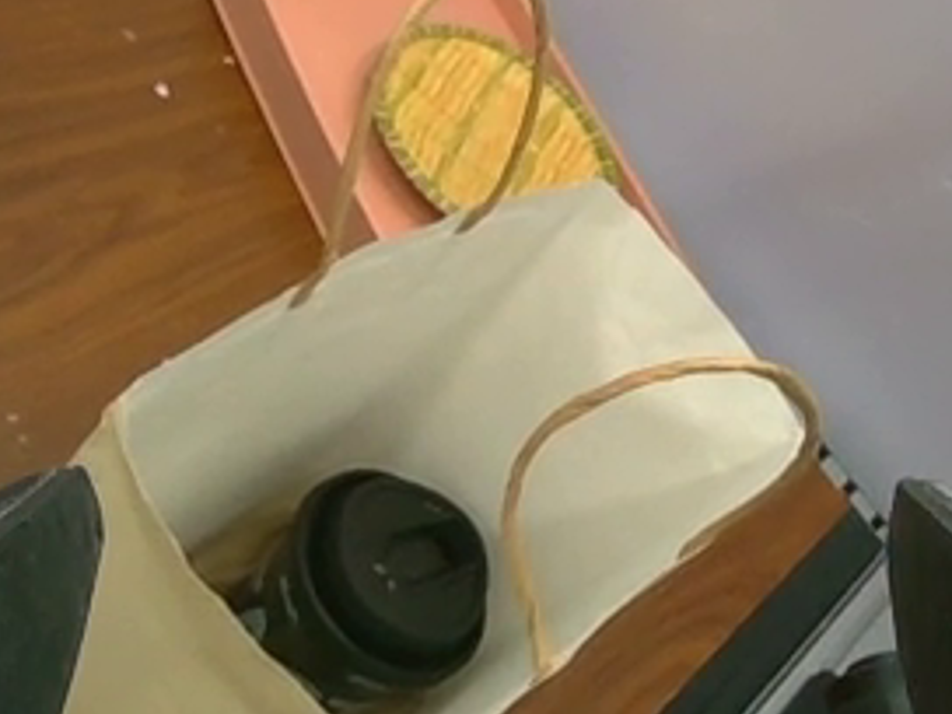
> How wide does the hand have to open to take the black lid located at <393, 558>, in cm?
7.7
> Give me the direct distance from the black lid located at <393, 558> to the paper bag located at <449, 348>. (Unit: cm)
8.3
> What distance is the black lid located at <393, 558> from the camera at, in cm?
52.1
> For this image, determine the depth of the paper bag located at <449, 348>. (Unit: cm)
52.4
